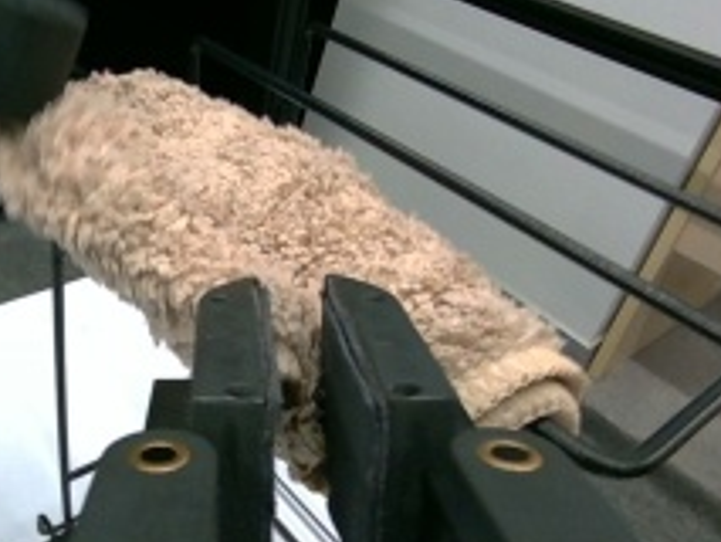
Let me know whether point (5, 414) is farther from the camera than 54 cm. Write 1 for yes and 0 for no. 0
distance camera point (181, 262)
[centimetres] 12.5 cm
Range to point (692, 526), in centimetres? 131.3 cm
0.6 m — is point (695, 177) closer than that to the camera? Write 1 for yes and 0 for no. 0
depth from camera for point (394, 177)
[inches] 68.4 in
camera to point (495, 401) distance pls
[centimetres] 10.5 cm
